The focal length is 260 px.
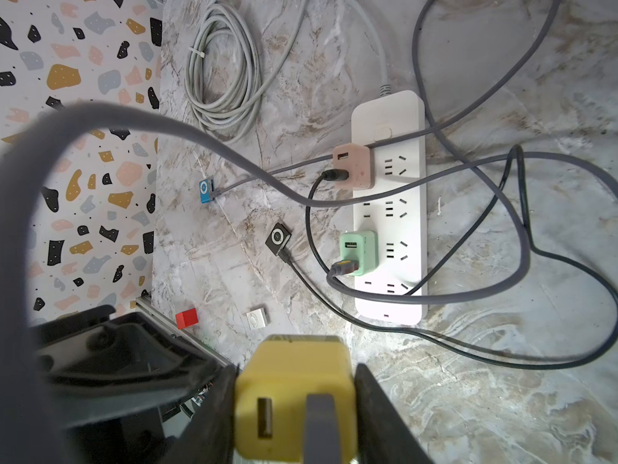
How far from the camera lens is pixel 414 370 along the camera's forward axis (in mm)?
305

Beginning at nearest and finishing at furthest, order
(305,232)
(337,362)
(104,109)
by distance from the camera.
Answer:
(104,109)
(337,362)
(305,232)

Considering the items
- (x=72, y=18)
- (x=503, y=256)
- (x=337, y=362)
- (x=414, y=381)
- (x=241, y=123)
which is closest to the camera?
(x=337, y=362)

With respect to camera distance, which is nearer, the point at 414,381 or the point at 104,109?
the point at 104,109

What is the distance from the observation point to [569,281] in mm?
234

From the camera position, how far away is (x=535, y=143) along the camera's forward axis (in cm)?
24.3

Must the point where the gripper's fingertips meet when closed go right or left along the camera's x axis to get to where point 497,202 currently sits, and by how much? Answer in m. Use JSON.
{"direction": "right", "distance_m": 0.184}

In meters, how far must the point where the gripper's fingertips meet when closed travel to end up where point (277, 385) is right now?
0.019

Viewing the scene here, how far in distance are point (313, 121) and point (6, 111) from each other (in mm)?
576

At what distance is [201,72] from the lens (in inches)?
19.40

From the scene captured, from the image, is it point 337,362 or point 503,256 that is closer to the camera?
point 337,362

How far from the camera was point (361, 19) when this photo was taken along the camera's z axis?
32.4cm

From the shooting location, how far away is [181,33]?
53.2 centimetres

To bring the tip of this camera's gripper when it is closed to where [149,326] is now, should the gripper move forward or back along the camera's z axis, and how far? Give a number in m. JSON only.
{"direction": "forward", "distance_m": 0.028}

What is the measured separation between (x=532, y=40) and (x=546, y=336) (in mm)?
246

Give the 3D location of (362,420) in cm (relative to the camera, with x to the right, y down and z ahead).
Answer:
(1.6, 5.2, 7.8)

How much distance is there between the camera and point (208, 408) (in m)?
0.071

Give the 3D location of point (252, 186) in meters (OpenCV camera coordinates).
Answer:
(-0.097, -0.072, 0.434)

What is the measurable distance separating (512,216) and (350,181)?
153mm

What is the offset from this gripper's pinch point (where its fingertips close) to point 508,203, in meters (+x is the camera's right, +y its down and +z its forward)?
(0.190, -0.074, 0.158)

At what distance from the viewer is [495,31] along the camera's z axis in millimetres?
255

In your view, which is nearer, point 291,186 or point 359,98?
point 359,98

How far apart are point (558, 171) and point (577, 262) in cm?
7.2

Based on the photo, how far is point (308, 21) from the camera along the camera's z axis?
364mm

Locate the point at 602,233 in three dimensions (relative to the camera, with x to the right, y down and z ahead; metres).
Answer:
(0.236, 0.001, 0.223)

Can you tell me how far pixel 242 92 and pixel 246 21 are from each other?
11.5 centimetres

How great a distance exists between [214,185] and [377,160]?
0.326m
